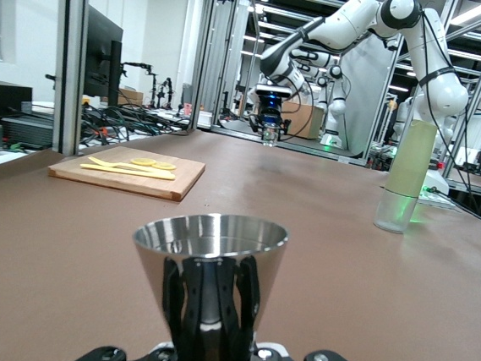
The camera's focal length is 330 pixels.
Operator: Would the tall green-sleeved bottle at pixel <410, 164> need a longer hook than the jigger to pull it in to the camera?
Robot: yes
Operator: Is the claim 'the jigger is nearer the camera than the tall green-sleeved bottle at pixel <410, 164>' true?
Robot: yes
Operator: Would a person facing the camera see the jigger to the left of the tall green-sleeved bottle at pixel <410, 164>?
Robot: no
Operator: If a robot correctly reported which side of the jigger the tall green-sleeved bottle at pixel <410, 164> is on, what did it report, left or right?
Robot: right
